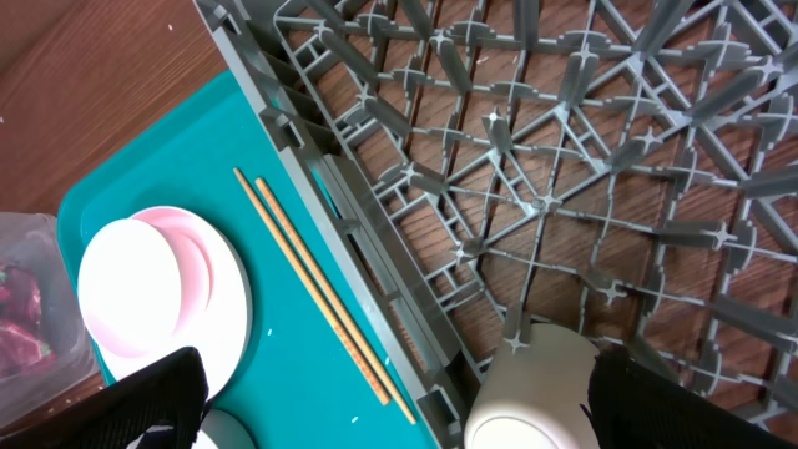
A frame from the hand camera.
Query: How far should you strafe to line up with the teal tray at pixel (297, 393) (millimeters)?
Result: 86 millimetres to the left
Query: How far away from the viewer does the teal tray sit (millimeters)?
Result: approx. 348 millimetres
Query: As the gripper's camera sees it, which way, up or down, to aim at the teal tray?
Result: down
